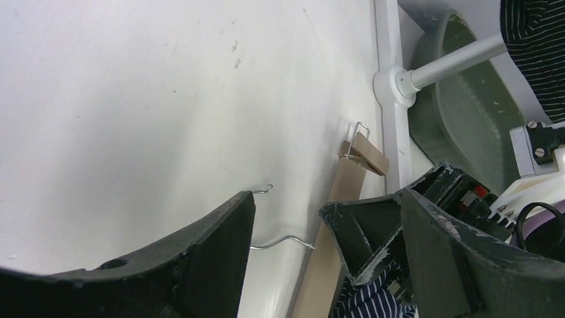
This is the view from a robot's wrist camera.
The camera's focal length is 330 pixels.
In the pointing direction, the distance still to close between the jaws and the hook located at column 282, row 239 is 4.1 centimetres.
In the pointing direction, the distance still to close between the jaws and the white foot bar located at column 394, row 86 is 24.4 centimetres.
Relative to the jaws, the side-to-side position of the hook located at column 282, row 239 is 3.9 centimetres left.
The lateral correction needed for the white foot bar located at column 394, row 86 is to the right.
